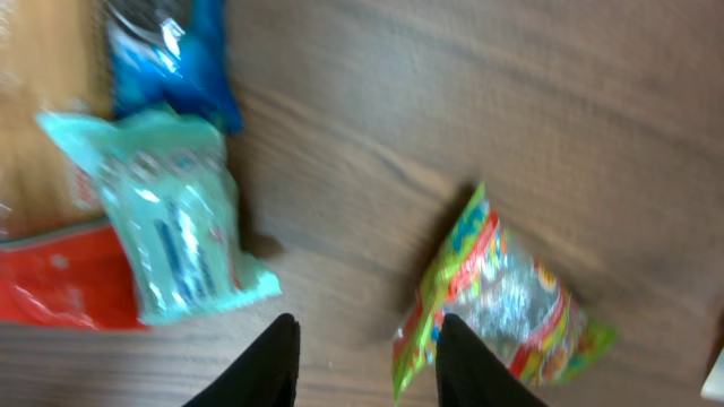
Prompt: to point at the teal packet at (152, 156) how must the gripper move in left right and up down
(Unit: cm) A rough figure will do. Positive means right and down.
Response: -9, -2

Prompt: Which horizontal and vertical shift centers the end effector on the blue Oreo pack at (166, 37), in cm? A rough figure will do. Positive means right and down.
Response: -8, -7

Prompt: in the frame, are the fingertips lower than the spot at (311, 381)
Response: no

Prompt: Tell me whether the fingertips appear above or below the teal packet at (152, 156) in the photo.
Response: below

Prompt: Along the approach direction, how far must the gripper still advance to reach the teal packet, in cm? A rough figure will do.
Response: 8

